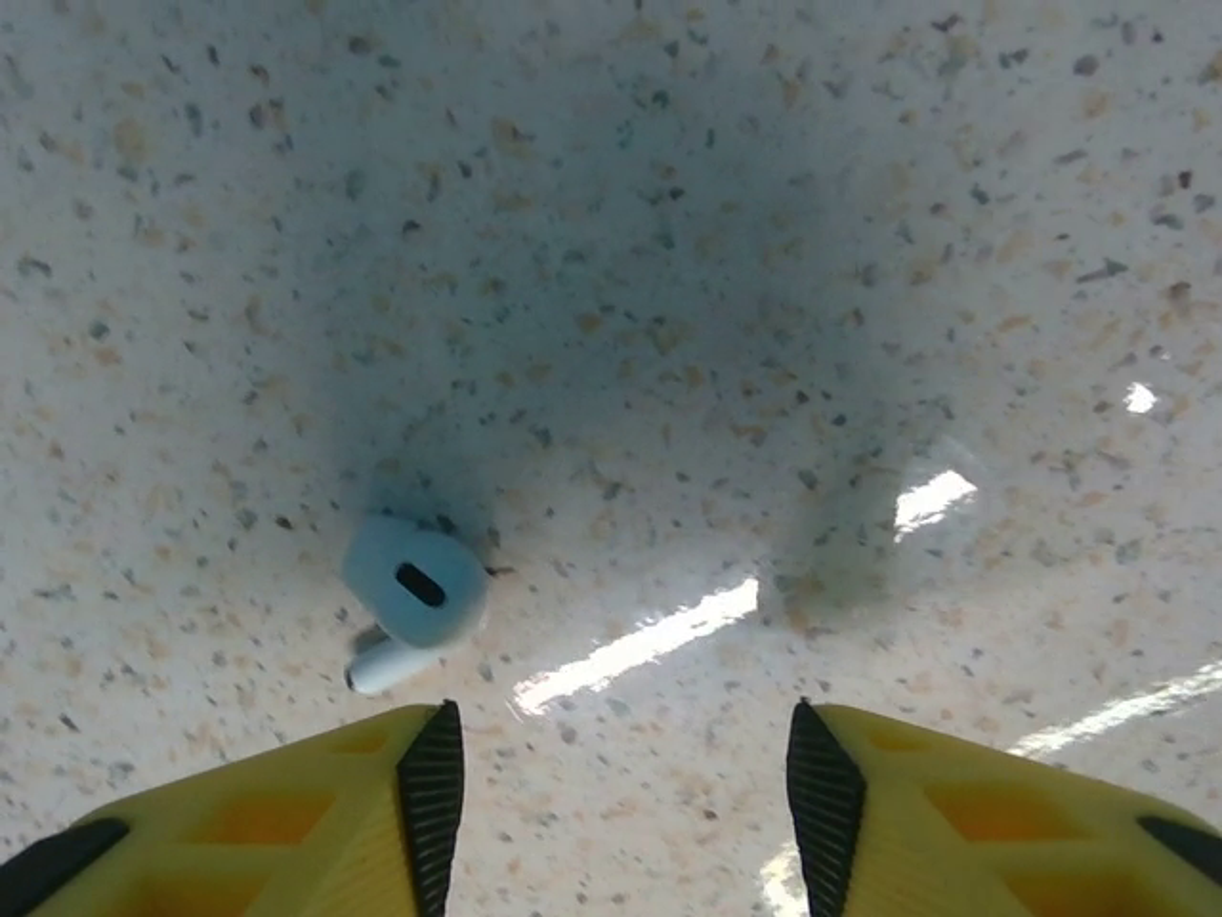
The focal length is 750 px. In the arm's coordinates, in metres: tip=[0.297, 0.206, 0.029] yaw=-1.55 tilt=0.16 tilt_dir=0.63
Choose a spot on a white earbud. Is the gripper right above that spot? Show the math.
White earbud: pixel (411, 593)
Spot straight below the gripper: (636, 655)
Error right in the picture: about -0.028 m
Error up in the picture: about 0.016 m
Picture right, in the arm's axes = (cos(yaw), sin(yaw)) = (cos(-1.55), sin(-1.55)) = (0.021, -1.000)
Picture up, in the arm's axes = (-sin(yaw), cos(yaw)) = (1.000, 0.021)
Move = error right * picture right + error up * picture up = -0.028 * (0.021, -1.000) + 0.016 * (1.000, 0.021) = (0.015, 0.028) m
Target = tip + move = (0.297, 0.206) + (0.015, 0.028) = (0.312, 0.234) m
Distance to move = sqrt(0.015^2 + 0.028^2) = 0.032 m
Lined up (within 0.02 m)? 0.032 >= 0.02, so no
